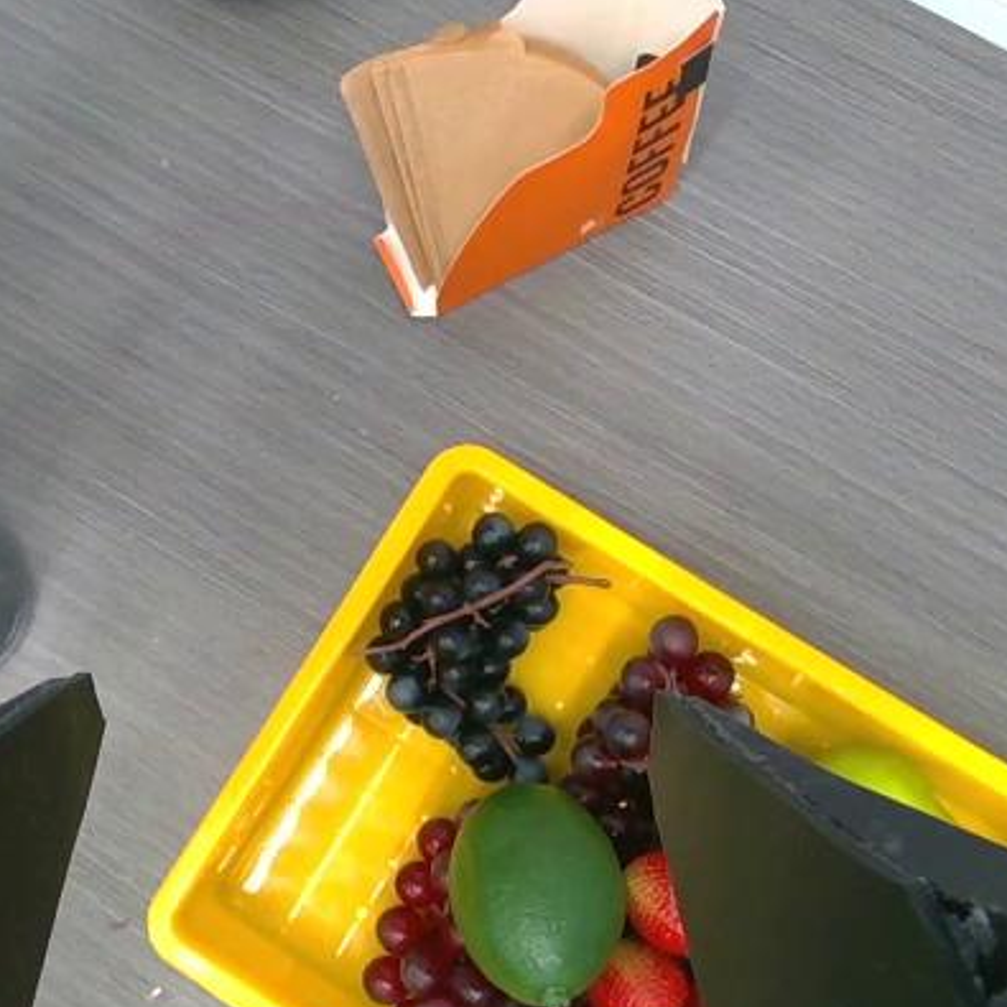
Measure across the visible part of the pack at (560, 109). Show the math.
True size ~ 15.1 cm
Opposite edges: (381, 199), (719, 31)
Apparent size = sqrt((719 - 381)**2 + (199 - 31)**2) = 377 px
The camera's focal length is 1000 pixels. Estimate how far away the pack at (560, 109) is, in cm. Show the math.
Distance = focal length * true size / apparent size = 1000 * 15.1 / 377 = 40.1 cm
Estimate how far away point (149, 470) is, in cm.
48.8
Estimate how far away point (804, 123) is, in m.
0.490
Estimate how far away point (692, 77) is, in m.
0.395
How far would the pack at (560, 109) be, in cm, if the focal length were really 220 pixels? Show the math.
Distance = focal length * true size / apparent size = 220 * 15.1 / 377 = 8.8 cm
